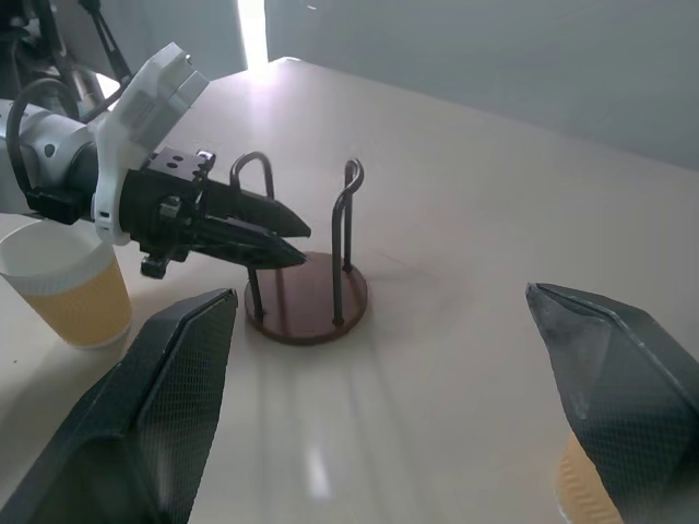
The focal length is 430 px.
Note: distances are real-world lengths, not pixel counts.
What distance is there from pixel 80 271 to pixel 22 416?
0.370 feet

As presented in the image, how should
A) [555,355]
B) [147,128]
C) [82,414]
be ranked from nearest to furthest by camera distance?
[82,414], [555,355], [147,128]

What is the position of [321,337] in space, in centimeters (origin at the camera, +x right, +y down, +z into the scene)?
(-1.7, 5.9, 33.5)

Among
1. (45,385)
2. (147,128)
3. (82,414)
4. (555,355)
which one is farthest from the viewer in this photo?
(45,385)

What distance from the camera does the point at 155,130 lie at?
0.785 ft

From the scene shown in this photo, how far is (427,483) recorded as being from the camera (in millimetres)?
258

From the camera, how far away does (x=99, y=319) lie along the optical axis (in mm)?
319

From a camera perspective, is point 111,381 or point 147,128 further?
point 147,128

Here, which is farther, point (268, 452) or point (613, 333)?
point (268, 452)

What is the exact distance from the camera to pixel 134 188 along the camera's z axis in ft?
0.80

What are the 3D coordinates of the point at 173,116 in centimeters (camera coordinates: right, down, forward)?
(-9.5, -8.2, 24.0)

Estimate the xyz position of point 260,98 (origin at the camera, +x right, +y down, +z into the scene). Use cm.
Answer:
(-14.7, -28.8, 75.9)

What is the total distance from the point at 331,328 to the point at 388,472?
0.12 m

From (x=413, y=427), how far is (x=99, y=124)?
26.2 centimetres

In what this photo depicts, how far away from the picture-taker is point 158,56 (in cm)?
22.8

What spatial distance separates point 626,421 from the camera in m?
0.07

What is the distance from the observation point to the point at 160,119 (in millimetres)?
236

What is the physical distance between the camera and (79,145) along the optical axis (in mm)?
250

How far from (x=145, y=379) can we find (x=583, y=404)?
76 mm

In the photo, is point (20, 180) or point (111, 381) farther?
point (20, 180)

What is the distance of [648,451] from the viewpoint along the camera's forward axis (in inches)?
2.54

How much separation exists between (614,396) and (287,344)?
0.925ft

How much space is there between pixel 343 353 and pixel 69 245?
0.676ft
